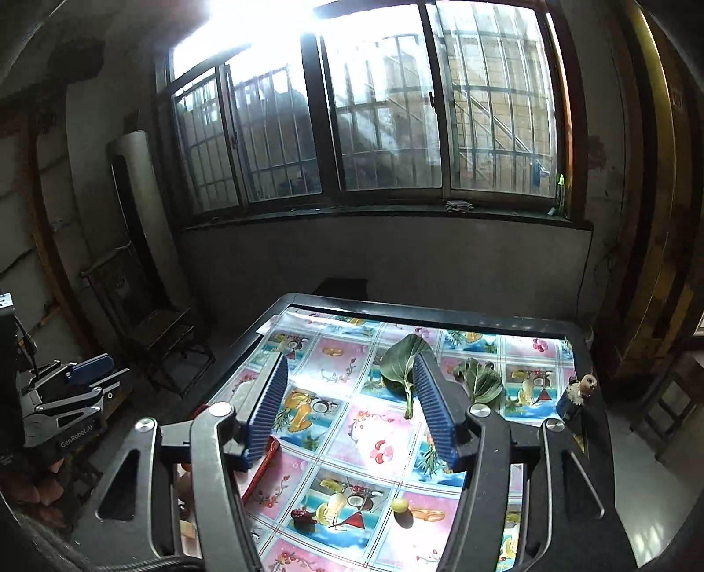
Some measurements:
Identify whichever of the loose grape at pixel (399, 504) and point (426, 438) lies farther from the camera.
From the camera's viewpoint, the farther of the loose grape at pixel (399, 504) and point (426, 438) is point (426, 438).

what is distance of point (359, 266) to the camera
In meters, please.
From the lens, point (359, 266) is about 1.401 meters away.

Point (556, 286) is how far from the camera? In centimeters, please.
Measured from the camera, point (556, 286) is 106.0 centimeters away.

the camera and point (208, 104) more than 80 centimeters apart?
Yes

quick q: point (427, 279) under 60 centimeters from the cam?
No

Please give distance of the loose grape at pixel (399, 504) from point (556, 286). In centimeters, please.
Going straight from the loose grape at pixel (399, 504) to point (556, 286) covers 127.9 centimeters.

